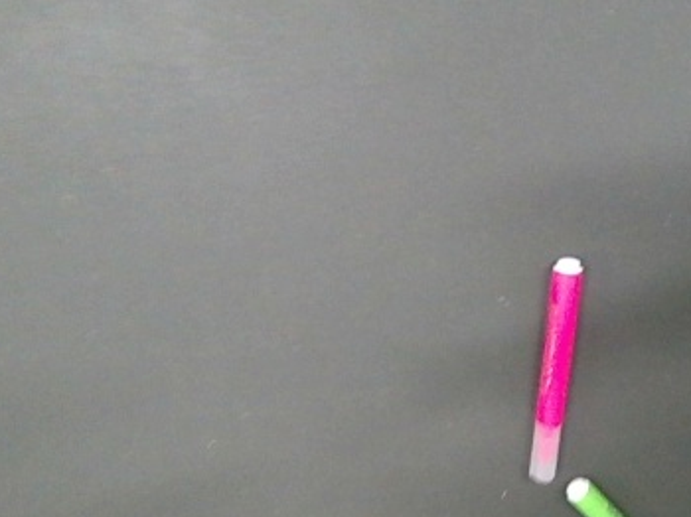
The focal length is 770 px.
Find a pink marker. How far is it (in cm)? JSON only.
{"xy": [565, 277], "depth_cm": 41.1}
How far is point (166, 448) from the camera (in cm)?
43.9
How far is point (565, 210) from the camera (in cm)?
40.5
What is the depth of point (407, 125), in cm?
38.9
